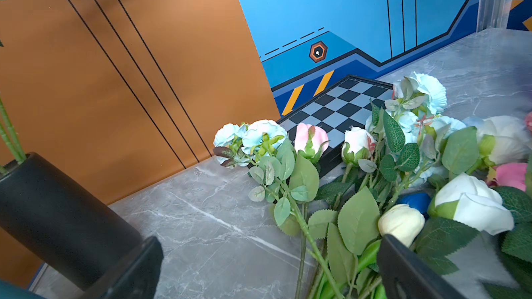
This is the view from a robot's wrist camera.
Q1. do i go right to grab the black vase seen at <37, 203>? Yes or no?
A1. no

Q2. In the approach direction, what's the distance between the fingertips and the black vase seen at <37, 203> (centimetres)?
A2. 14.0 centimetres

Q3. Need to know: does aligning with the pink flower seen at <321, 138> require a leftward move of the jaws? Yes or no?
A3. no

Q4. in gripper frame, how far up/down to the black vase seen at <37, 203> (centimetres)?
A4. down by 12.2 centimetres

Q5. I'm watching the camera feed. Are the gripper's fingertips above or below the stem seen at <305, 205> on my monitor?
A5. below

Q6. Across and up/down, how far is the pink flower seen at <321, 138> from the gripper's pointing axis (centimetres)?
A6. right by 7.6 centimetres, then down by 8.8 centimetres

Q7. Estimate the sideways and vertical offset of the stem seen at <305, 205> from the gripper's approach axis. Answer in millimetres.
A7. right by 44 millimetres, then down by 133 millimetres

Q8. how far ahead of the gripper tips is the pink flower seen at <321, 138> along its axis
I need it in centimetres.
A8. 22.9 centimetres

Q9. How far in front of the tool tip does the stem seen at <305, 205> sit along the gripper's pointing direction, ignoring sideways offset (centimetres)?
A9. 14.8 centimetres

